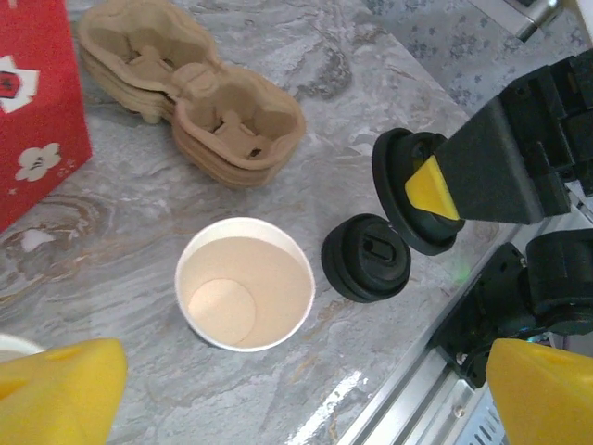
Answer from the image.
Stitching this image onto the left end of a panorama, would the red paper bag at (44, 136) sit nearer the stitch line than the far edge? no
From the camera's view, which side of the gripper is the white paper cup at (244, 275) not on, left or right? right
